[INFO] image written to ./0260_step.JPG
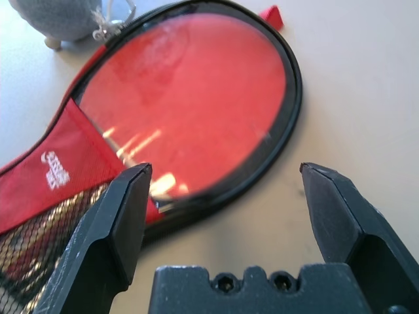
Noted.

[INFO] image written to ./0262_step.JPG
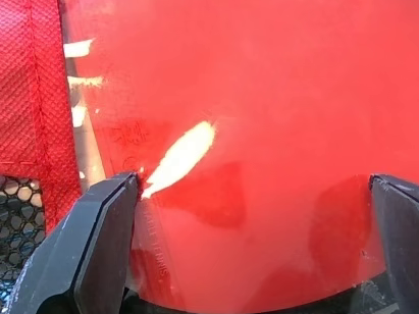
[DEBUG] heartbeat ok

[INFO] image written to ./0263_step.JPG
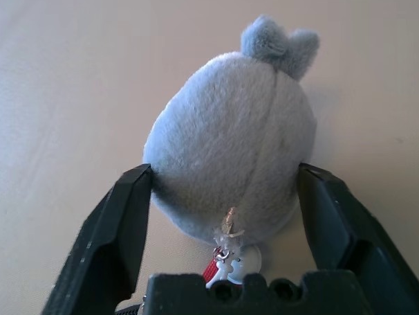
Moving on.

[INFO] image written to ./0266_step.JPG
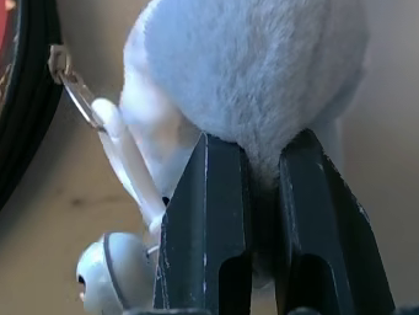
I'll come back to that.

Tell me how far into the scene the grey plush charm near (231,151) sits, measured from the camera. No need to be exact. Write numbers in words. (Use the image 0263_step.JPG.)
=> eleven centimetres
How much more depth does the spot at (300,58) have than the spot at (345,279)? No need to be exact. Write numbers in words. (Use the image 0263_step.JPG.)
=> six centimetres
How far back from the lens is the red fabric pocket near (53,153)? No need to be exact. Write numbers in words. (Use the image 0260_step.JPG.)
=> nineteen centimetres
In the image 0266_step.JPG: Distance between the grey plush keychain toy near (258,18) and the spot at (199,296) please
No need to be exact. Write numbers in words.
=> six centimetres
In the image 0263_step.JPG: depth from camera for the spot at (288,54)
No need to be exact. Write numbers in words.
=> twelve centimetres
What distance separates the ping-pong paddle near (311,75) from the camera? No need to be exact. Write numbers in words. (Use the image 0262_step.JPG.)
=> thirteen centimetres
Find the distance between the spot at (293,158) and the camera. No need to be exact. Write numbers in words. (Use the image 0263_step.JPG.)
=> twelve centimetres
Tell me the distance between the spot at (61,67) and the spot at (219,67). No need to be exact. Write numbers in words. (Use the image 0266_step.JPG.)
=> seven centimetres
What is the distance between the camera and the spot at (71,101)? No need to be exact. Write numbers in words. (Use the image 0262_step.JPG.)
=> thirteen centimetres
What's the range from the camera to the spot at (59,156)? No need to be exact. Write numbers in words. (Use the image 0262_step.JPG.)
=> twelve centimetres
